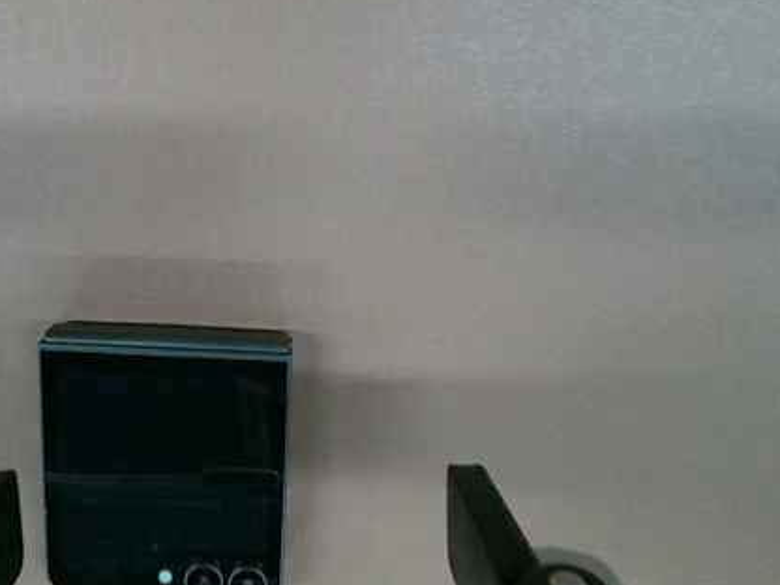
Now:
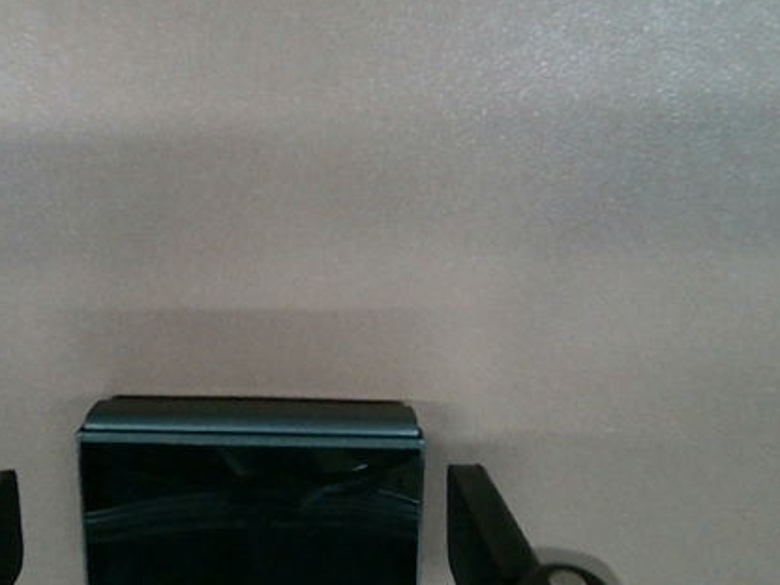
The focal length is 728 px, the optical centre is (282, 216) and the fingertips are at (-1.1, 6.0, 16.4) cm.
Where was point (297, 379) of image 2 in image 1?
[204, 312]
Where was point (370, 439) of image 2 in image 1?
[251, 354]
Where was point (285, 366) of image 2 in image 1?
[196, 302]
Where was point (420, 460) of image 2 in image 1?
[287, 369]
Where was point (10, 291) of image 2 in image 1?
out of view
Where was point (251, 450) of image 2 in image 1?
[165, 358]
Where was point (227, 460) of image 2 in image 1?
[147, 365]
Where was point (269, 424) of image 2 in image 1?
[180, 342]
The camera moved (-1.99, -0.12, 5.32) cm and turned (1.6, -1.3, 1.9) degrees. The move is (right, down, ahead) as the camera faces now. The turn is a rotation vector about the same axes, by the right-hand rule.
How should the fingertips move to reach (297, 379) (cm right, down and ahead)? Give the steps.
Match in image 1: (204, 312)
Lens distortion: small
With the camera's turn undone = (204, 312) rotated by (-1.6, 1.3, -1.9) degrees = (224, 335)
Disparity in x = 224 − 297 = -73 px
Pixels from centre = 224 − 282 = -58 px
Depth = (focal length × move right − pixels from centre × move ahead) / disparity = (728 × (-1.99) − (-58) × 5.32) / (-73) = (-1448.72 − (-308.56)) / (-73) = -1140.16 / (-73) = 15.6 cm
Right of the camera = (x − centre x) × depth / focal length = (297 − 282) × 15.6 / 728 = 0.3 cm
Down from the camera = (y − centre y) × depth / focal length = (379 − 216) × 15.6 / 728 = 3.5 cm
Offset = (right, down, depth) − fingertips = (0.3, 3.5, 15.6) − (-1.1, 6.0, 16.4) = (1.4, -2.5, -0.8) cm
Would closing now pinch that exact spot? no
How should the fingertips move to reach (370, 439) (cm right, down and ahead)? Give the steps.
Match in image 1: (251, 354)
Lens distortion: small
With the camera's turn undone = (251, 354) rotated by (-1.6, 1.3, -1.9) degrees = (272, 376)
Disparity in x = 272 − 370 = -98 px
Pixels from centre = 272 − 282 = -10 px
Depth = (focal length × move right − pixels from centre × move ahead) / disparity = (728 × (-1.99) − (-10) × 5.32) / (-98) = (-1448.72 − (-53.2)) / (-98) = -1395.52 / (-98) = 14.2 cm
Right of the camera = (x − centre x) × depth / focal length = (370 − 282) × 14.2 / 728 = 1.7 cm
Down from the camera = (y − centre y) × depth / focal length = (439 − 216) × 14.2 / 728 = 4.3 cm
Offset = (right, down, depth) − fingertips = (1.7, 4.3, 14.2) − (-1.1, 6.0, 16.4) = (2.8, -1.7, -2.2) cm
Would closing now pinch that exact spot? maybe
